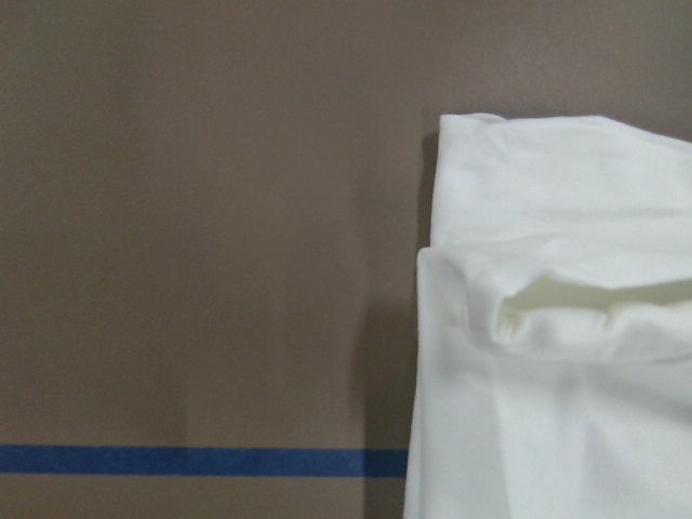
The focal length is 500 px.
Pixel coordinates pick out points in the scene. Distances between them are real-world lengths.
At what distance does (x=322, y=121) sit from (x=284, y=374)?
0.102 metres

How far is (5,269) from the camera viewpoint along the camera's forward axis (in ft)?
0.625

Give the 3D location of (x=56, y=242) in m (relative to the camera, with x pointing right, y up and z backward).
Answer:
(-0.111, 0.008, -0.193)

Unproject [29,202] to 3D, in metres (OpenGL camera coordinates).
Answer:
(-0.123, 0.023, -0.194)

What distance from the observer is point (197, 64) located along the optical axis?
20.4cm

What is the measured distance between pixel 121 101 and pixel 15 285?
82 mm

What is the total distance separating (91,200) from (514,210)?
0.548ft

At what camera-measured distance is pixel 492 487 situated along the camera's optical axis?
0.617ft

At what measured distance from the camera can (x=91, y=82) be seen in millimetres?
201

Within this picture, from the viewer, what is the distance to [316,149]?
0.665 feet

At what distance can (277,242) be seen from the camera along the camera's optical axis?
19.7 cm

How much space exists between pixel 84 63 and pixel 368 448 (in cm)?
18.9

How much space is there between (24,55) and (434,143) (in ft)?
0.555

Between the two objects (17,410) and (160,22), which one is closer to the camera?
(17,410)

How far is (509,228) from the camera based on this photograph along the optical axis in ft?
0.661

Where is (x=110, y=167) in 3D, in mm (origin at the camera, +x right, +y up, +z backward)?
(-93, 37, -197)

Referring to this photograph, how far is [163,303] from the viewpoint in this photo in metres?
0.193

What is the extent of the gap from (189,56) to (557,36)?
157 millimetres

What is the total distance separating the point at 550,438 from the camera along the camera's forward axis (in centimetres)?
19.3
